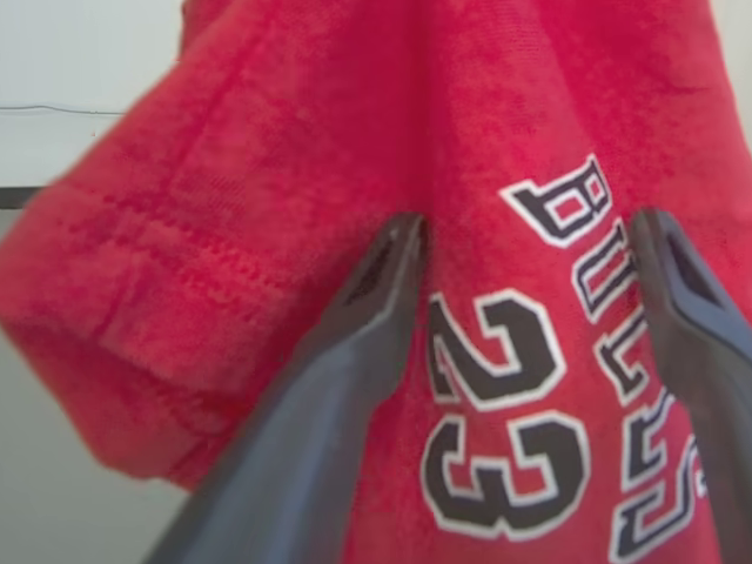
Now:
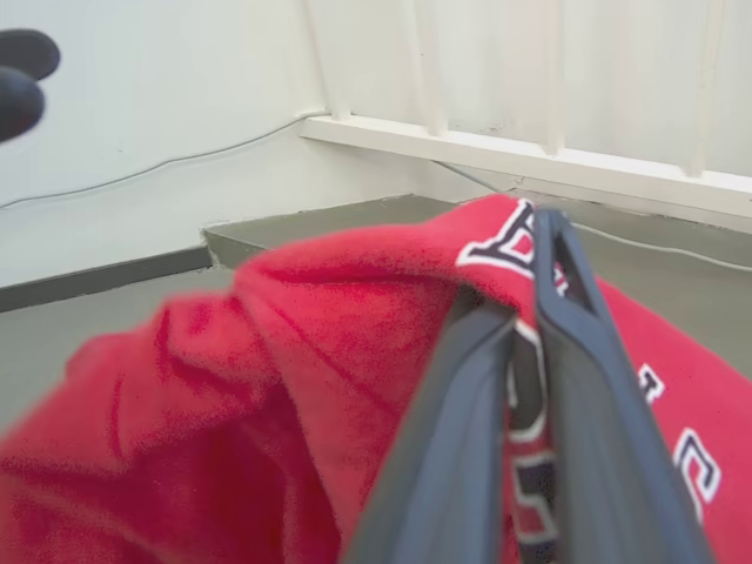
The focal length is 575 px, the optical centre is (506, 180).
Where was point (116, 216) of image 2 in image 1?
hidden
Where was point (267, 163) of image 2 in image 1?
hidden
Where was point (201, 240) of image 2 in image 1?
hidden
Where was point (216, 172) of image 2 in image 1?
hidden
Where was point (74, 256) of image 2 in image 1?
hidden
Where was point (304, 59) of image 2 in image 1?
hidden
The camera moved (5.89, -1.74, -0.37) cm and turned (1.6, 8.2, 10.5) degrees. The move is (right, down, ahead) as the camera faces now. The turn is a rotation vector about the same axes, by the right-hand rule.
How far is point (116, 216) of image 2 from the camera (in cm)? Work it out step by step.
Same point in image 1: hidden, so can't triangulate
Depth: about 96.7 cm
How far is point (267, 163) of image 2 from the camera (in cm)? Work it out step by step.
Same point in image 1: hidden, so can't triangulate
Depth: about 100.6 cm
